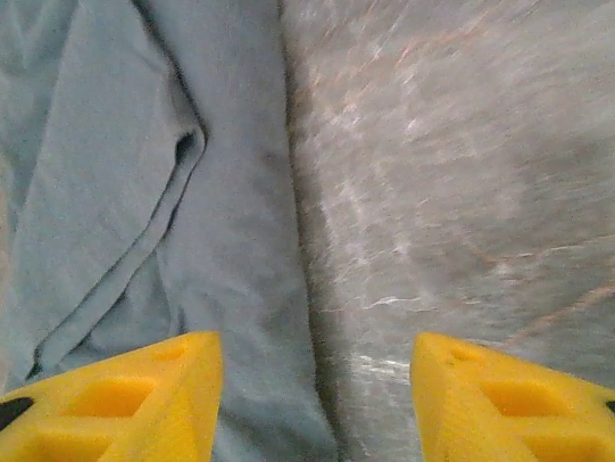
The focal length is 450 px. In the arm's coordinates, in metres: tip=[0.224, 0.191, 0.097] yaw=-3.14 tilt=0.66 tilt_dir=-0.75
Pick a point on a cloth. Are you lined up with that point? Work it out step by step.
Cloth: pixel (141, 57)
Spot straight below the gripper: (425, 277)
Gap right in the image ≈ -0.112 m
Gap up in the image ≈ 0.088 m
Image right, in the arm's axes = (cos(yaw), sin(yaw)) = (cos(-3.14), sin(-3.14)) = (-1.000, -0.002)
Image up, in the arm's axes = (-sin(yaw), cos(yaw)) = (0.002, -1.000)
Move = gap right × image right + gap up × image up = -0.112 × (-1.000, -0.002) + 0.088 × (0.002, -1.000) = (0.112, -0.088) m
New position = tip + move = (0.224, 0.191) + (0.112, -0.088) = (0.336, 0.103) m
Distance to move = √(0.112² + (-0.088)²) = 0.142 m
Lined up (within 0.02 m)? 0.142 ≥ 0.02, so no
